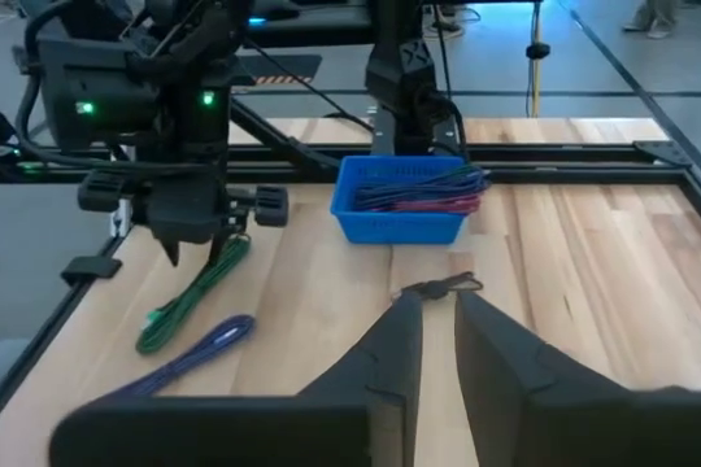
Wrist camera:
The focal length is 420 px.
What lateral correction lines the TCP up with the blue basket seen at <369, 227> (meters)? My estimate is 0.045 m to the left.
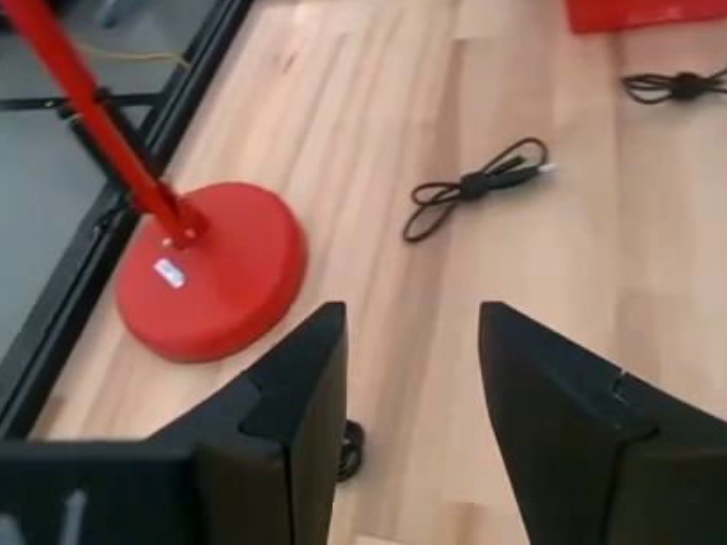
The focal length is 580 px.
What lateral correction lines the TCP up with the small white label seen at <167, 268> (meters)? My estimate is 0.159 m to the left.
